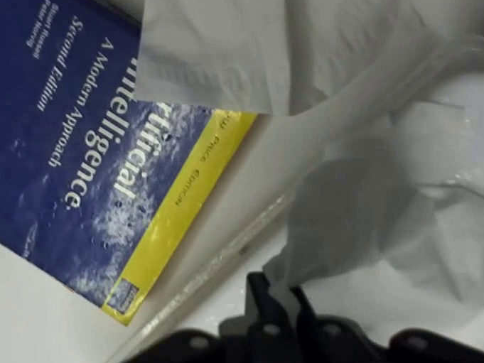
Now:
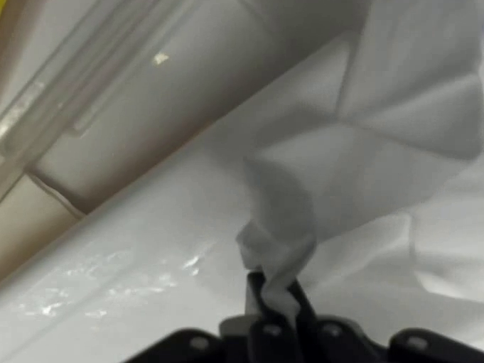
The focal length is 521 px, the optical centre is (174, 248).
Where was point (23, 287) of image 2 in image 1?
hidden
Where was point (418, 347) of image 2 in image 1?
on the gripper
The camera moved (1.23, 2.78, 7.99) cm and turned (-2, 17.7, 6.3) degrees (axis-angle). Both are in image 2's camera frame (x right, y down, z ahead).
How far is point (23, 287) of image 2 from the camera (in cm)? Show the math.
In image 1: hidden, so can't triangulate
Depth ≈ 19.7 cm
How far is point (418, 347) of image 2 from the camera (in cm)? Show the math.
In image 1: it moves with the camera, so can't triangulate
Depth ≈ 11.8 cm
